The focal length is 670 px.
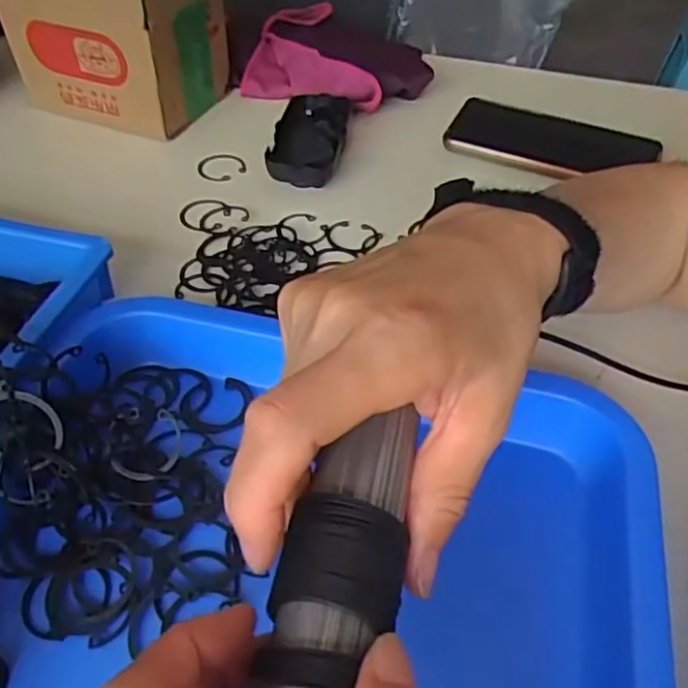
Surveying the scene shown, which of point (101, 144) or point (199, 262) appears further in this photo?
point (101, 144)

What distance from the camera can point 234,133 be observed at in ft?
1.840

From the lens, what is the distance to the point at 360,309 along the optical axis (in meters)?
0.186

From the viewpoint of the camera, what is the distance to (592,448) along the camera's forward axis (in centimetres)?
31.3

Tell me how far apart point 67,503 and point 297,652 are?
0.187 meters

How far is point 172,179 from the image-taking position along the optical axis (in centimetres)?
51.9

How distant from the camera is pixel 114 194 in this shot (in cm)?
50.2

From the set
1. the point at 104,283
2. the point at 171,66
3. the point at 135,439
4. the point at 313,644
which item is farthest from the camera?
the point at 171,66

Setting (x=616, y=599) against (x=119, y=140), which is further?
(x=119, y=140)

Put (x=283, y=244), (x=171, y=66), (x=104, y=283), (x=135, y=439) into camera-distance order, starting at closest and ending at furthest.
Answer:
(x=135, y=439), (x=104, y=283), (x=283, y=244), (x=171, y=66)

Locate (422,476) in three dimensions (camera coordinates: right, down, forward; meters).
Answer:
(0.024, 0.040, 0.204)

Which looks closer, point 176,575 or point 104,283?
point 176,575

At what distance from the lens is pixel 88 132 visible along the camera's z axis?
1.849ft

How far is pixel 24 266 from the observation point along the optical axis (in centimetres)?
41.0

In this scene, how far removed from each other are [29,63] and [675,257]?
527mm

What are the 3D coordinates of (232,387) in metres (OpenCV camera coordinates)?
(-0.062, 0.024, 0.372)

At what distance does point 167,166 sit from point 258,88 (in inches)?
5.56

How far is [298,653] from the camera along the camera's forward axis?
0.546 feet

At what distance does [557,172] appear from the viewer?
519 mm

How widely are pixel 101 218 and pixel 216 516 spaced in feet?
0.866

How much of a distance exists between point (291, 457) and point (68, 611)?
17.6 cm

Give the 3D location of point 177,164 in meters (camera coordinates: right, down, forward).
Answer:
(-0.132, -0.143, 0.533)

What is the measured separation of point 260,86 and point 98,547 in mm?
459
